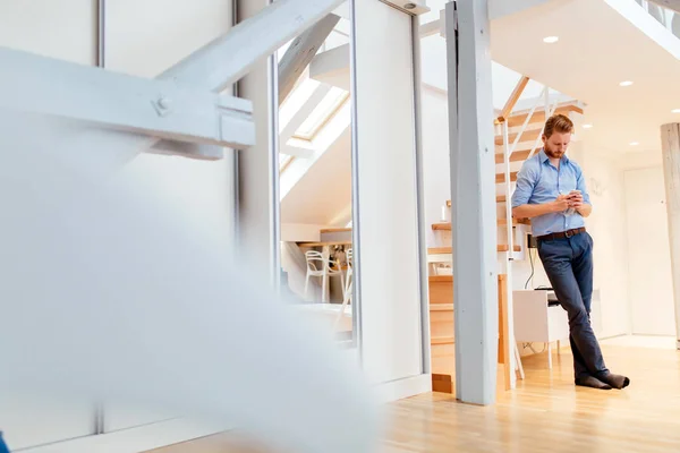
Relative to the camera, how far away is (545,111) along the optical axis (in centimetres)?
530

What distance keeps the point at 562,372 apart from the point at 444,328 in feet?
3.47

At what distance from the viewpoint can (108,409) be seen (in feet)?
1.15

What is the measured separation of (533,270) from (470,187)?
2889 mm

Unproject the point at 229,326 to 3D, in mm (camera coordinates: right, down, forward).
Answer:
(-67, 61, 386)

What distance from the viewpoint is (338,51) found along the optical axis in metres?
3.12

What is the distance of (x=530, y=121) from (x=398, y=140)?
2.82 metres

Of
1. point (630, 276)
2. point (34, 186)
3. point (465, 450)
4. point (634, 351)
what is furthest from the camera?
point (630, 276)

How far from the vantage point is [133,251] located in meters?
0.36

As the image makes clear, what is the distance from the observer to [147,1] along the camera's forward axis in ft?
8.14

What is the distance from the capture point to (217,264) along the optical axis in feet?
1.28

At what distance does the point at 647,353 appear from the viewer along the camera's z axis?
5.31 metres

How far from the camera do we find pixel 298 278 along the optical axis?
269cm

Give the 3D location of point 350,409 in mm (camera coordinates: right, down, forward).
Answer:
(7, 121, 424)

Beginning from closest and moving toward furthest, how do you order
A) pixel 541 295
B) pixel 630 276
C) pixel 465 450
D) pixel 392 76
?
1. pixel 465 450
2. pixel 392 76
3. pixel 541 295
4. pixel 630 276

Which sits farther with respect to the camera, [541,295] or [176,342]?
[541,295]

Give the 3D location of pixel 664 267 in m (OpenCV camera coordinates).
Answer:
(3.71, 0.47, 7.30)

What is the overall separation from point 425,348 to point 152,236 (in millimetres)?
3226

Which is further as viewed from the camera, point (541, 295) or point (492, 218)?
point (541, 295)

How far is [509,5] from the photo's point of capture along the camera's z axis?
11.3 feet

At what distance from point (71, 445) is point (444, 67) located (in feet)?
14.7

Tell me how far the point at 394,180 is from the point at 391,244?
34 centimetres

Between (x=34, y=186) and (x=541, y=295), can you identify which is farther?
(x=541, y=295)
